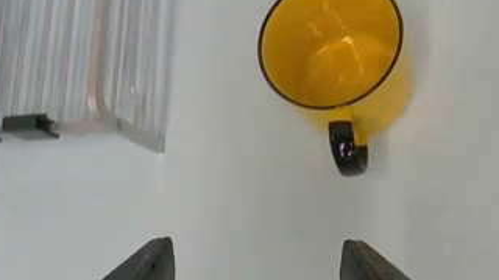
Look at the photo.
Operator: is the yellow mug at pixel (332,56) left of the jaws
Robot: No
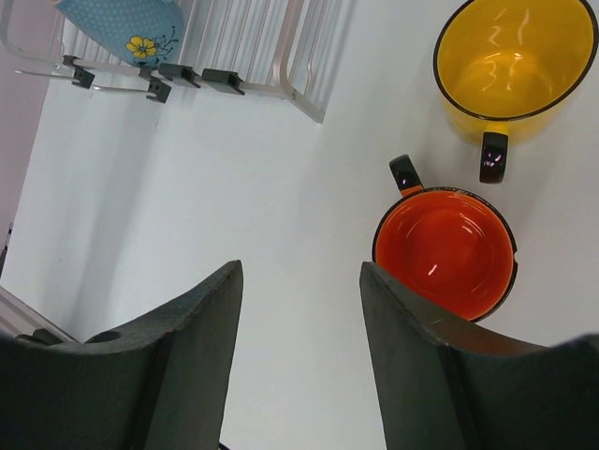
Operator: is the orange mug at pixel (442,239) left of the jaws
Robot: No
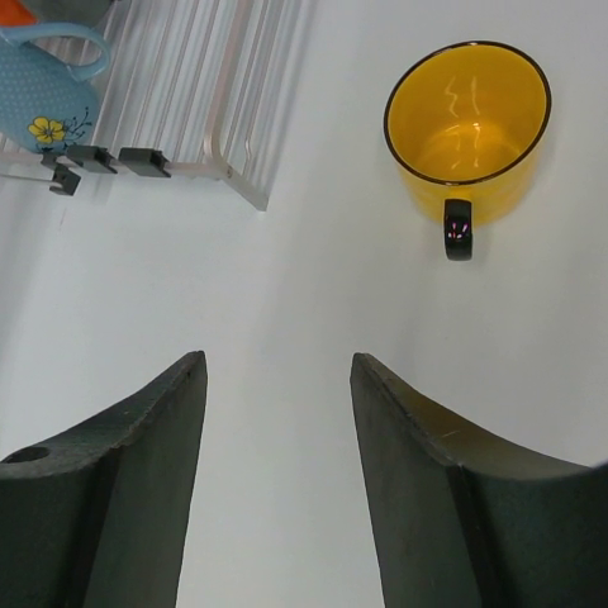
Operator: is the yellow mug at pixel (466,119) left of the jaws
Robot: No
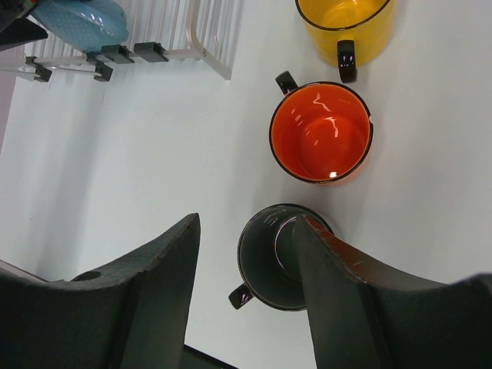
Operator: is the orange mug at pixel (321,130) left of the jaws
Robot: No
